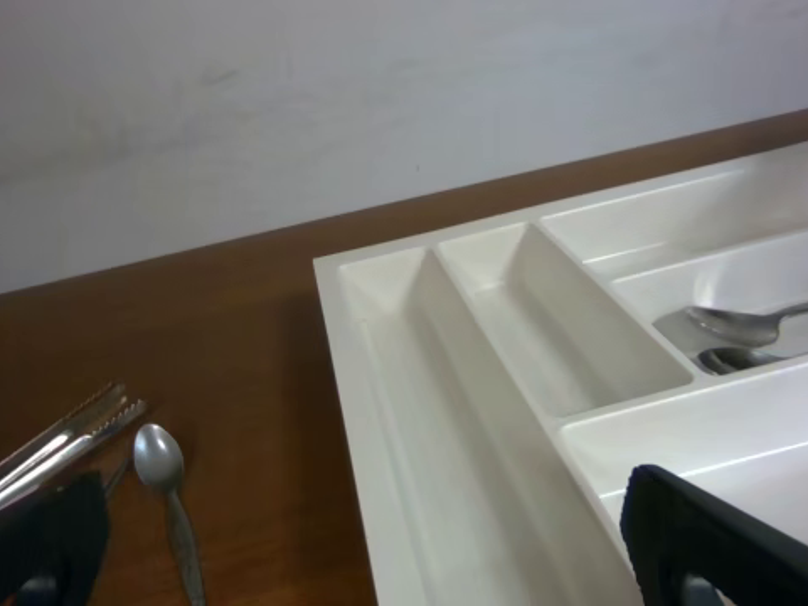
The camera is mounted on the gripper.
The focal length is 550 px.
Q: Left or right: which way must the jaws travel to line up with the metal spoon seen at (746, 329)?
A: Should be right.
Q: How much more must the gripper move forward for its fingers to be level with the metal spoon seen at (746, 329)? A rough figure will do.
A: About 9 inches, forward only.
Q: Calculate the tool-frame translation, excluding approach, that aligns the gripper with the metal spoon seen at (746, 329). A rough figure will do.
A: The gripper should go 10 inches right and 4 inches down.
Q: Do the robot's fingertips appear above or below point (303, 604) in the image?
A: The robot's fingertips appear above point (303, 604) in the image.
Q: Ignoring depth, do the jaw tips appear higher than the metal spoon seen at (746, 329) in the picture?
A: No.
